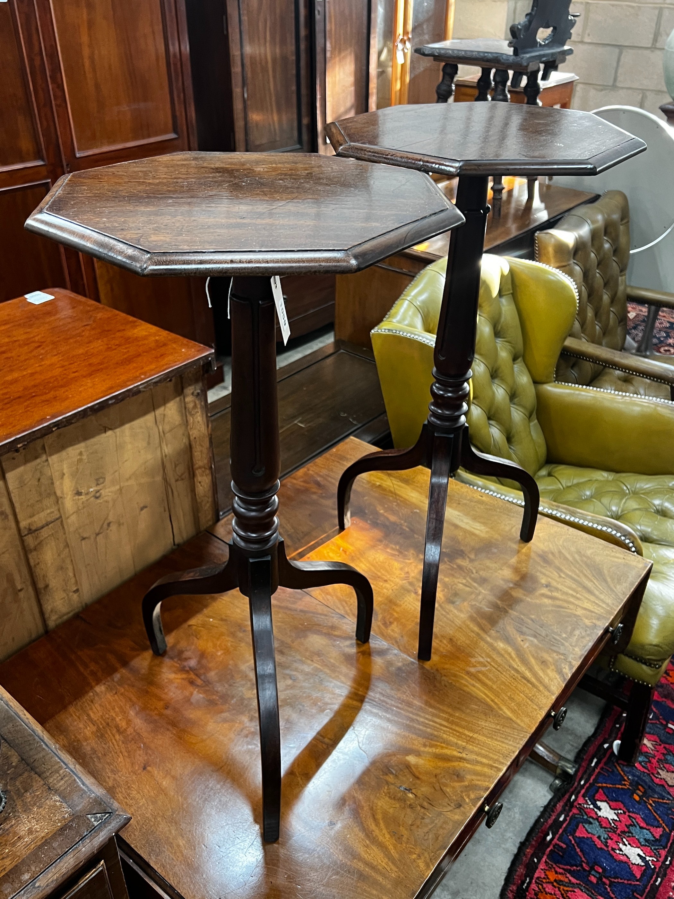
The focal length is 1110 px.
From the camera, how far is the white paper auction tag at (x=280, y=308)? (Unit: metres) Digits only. 1.17
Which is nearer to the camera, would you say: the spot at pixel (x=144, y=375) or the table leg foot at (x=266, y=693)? table leg foot at (x=266, y=693)
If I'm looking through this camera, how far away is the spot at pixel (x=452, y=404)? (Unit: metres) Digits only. 1.54
